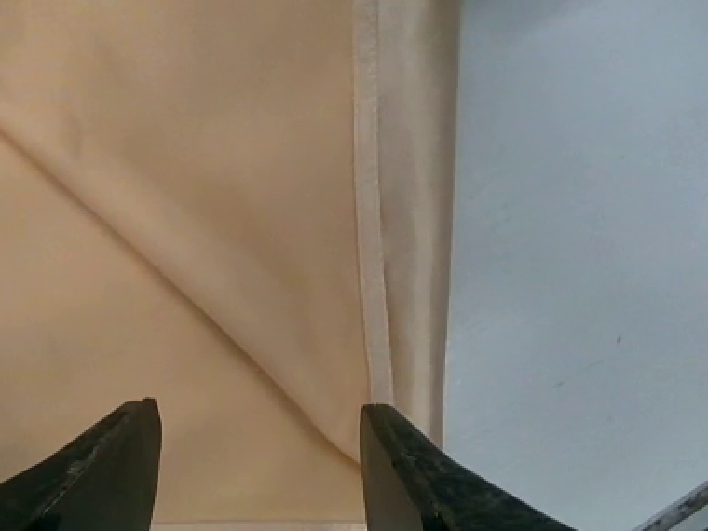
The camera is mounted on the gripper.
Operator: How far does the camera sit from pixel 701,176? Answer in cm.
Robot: approx. 30.6 cm
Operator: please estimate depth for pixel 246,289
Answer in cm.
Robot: approx. 24.5 cm
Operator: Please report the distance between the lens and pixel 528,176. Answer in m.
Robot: approx. 0.280 m
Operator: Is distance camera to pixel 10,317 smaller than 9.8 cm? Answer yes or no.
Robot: no
